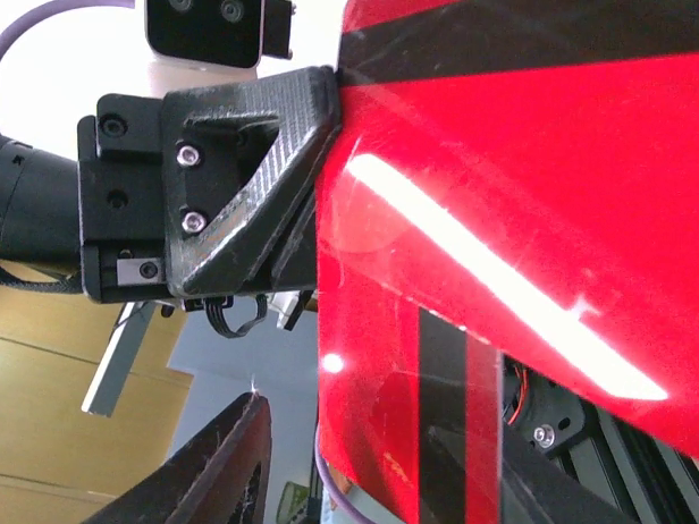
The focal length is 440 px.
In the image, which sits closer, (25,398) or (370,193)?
(370,193)

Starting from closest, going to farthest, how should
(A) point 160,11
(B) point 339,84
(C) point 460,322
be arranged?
(C) point 460,322
(B) point 339,84
(A) point 160,11

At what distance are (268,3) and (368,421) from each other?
16.4cm

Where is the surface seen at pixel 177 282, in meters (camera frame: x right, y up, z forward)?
(-0.053, -0.006, 0.135)

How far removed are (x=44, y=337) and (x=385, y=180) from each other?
3318 mm

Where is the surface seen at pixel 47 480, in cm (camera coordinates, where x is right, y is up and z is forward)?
(-177.4, -128.2, 258.1)

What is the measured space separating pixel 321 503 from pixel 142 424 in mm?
2711

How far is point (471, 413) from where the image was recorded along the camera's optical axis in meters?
0.07

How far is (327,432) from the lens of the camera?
0.10 meters

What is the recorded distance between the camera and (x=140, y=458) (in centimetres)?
283.3

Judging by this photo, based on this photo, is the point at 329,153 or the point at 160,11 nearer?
the point at 329,153

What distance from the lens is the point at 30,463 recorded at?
257.1 centimetres

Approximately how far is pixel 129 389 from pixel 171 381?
0.876 ft

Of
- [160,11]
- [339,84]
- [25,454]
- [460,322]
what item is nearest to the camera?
[460,322]

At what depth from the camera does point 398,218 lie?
78mm

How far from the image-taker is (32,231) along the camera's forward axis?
0.20m

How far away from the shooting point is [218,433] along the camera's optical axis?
73 millimetres

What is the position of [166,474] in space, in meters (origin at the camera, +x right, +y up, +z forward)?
(-0.025, -0.029, 0.060)

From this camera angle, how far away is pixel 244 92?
4.48 inches

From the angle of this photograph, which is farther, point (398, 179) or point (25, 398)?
point (25, 398)

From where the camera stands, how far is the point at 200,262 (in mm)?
127

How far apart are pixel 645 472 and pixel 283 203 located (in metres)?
0.26

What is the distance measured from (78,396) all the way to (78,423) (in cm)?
16.4
